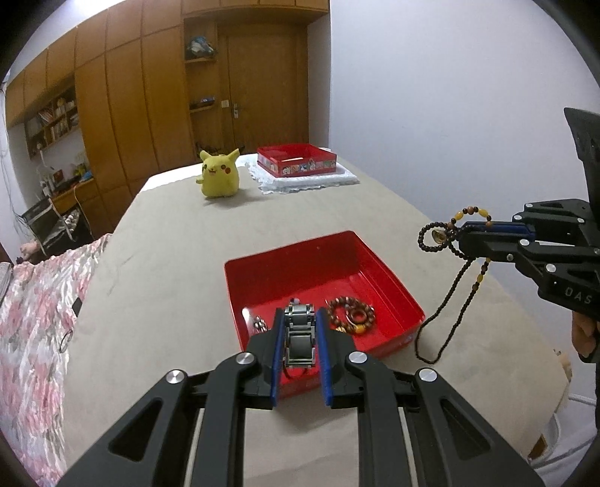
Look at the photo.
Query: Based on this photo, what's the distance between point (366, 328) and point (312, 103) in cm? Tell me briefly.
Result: It comes to 268.4 cm.
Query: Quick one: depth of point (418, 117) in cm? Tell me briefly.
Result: Looks like 104.6 cm.
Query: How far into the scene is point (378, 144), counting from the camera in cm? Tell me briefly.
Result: Estimated at 149.5 cm.
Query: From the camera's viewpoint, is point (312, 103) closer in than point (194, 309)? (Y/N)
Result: N.
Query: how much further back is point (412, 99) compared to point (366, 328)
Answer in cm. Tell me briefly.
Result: Something like 67.3 cm.
